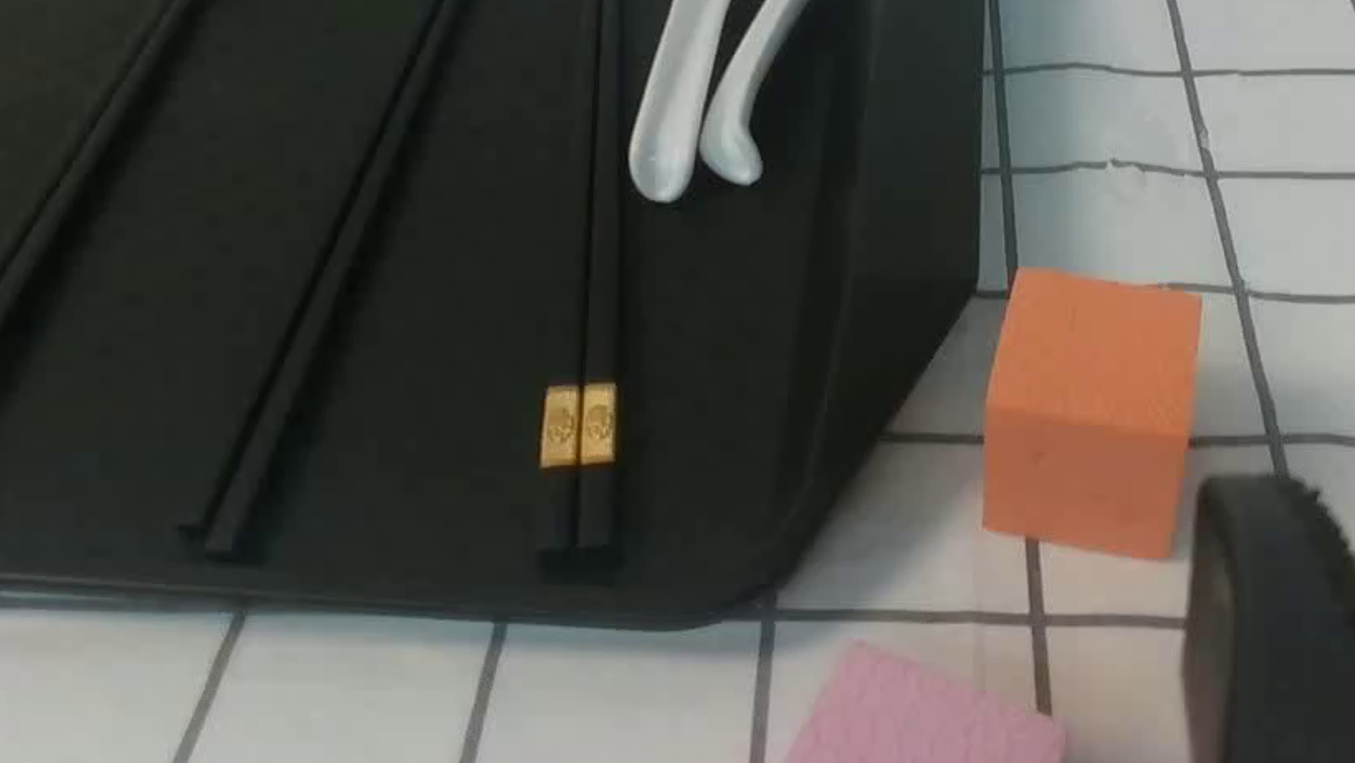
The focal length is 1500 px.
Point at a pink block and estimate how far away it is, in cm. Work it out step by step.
Location: (919, 730)
Endpoints: (806, 720), (1056, 720)
Apparent size = 1056 - 806 = 250 px
Actual size ≈ 3.7 cm
Depth = focal length * actual size / apparent size = 1500 * 3.7 / 250 = 22.2 cm
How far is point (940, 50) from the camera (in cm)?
35.5
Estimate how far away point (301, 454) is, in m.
0.308
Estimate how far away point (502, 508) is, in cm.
29.3
